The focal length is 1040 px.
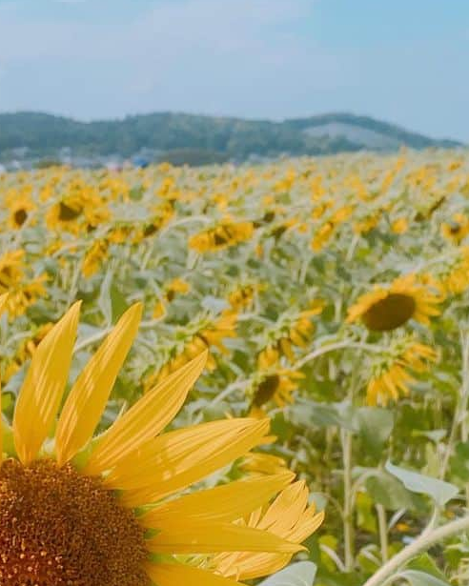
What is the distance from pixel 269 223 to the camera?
6252 mm

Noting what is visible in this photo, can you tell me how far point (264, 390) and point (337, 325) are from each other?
212 centimetres

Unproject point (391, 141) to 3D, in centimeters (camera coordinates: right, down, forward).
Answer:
(825, -789, 5561)

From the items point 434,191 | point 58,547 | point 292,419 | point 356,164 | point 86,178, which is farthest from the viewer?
point 356,164

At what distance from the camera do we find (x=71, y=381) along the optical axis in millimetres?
2794

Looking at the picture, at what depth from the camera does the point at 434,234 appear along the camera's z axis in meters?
8.15

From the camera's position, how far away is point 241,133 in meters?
43.8

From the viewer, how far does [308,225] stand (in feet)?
23.3

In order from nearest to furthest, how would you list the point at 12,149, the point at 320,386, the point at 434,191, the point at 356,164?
the point at 320,386 < the point at 434,191 < the point at 356,164 < the point at 12,149

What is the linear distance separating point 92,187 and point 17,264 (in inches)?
184

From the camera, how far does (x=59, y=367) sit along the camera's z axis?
2.84 feet

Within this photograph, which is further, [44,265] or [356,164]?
[356,164]

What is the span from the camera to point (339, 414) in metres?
3.05

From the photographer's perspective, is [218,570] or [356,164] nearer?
[218,570]

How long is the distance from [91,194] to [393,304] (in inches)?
120

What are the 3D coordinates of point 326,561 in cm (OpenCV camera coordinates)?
(27, 79, 299)

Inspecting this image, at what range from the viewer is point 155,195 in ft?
27.5

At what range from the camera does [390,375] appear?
326 cm

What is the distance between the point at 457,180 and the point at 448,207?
3035 millimetres

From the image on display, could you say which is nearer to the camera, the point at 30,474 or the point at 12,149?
the point at 30,474

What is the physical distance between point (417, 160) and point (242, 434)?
20.3 metres

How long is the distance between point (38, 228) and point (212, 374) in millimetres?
3432

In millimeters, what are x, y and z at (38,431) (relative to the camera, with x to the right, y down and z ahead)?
(-166, 117, 871)
